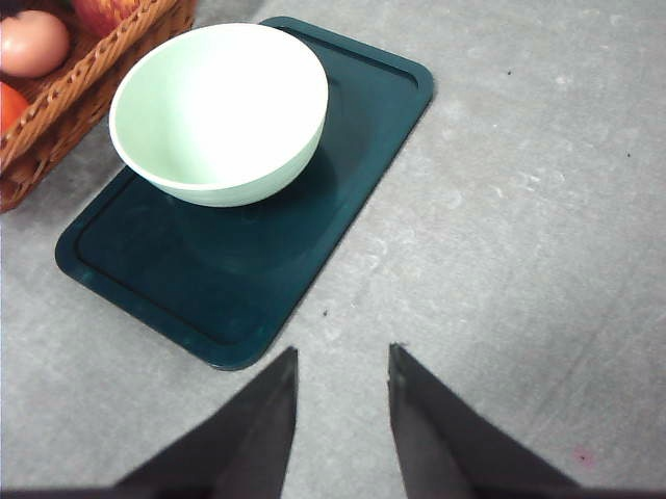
Query: When the apple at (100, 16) is dragged toward the photo's centre, which side of it trails, left or right?
Result: left
Query: If the left and right halves of the photo were swapped, would the apple end up in the right half?
Result: yes
Query: If this image were displayed mirrored, would the part of the tray at (215, 278) show up on the right or left half?
Result: right
Query: The bowl at (215, 116) should sit in the middle of the final image. Adding canvas is not allowed, only trimming: which side, right or left?
Result: right
